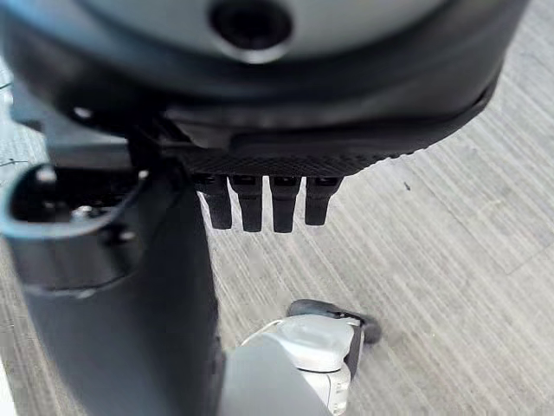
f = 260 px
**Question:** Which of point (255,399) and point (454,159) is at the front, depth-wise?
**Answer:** Point (255,399)

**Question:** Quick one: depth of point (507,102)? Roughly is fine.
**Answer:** 651 mm

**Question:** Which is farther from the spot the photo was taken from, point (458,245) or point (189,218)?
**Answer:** Point (458,245)

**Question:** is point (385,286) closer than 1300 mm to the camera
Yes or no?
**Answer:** Yes

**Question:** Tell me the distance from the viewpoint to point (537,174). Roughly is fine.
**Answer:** 594 mm

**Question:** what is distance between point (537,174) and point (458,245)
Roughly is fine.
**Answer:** 258 mm

